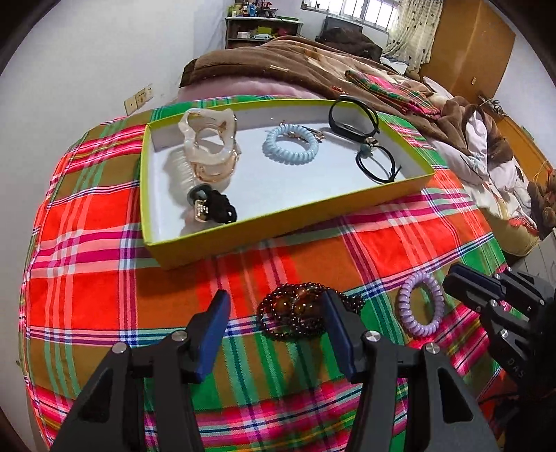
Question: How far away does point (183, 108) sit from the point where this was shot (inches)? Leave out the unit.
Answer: 9.1

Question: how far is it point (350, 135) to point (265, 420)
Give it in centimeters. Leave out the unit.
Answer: 28.9

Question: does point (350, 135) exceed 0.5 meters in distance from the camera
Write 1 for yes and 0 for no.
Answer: 0

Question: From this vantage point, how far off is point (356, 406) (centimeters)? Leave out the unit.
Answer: 9.5

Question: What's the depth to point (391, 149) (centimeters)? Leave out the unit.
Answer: 22.9

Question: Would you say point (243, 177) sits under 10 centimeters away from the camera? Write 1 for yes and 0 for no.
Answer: 0

